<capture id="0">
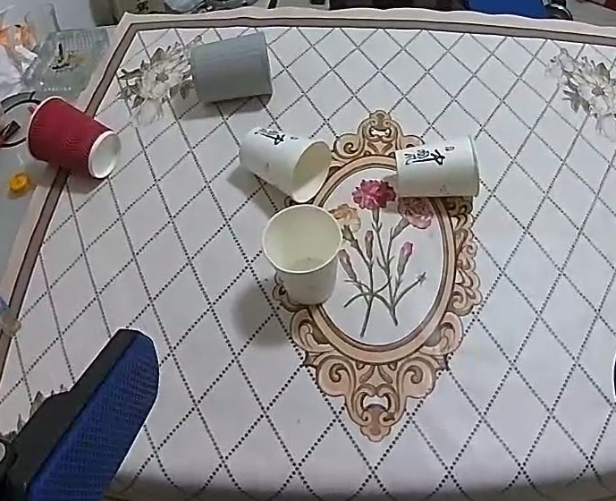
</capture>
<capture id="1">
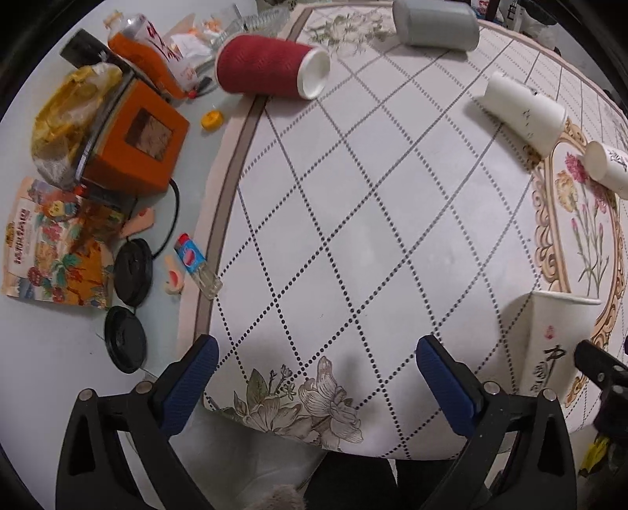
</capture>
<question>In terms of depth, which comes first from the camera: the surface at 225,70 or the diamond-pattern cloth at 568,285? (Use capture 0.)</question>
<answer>The diamond-pattern cloth at 568,285, by the look of it.</answer>
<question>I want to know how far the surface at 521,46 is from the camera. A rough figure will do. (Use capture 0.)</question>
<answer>It's 0.77 m away.</answer>
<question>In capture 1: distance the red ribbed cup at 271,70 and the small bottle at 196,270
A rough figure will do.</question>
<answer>0.22 m</answer>
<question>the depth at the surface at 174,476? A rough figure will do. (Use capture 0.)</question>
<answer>The surface at 174,476 sits about 0.49 m away.</answer>
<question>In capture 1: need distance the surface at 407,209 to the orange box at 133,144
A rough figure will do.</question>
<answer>The distance is about 0.30 m.</answer>
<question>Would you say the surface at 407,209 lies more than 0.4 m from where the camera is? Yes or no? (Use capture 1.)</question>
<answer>No</answer>
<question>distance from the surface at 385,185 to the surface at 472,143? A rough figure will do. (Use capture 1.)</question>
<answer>Around 0.11 m, point to point.</answer>
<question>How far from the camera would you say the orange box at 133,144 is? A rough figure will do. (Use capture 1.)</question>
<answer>The depth is 0.19 m.</answer>
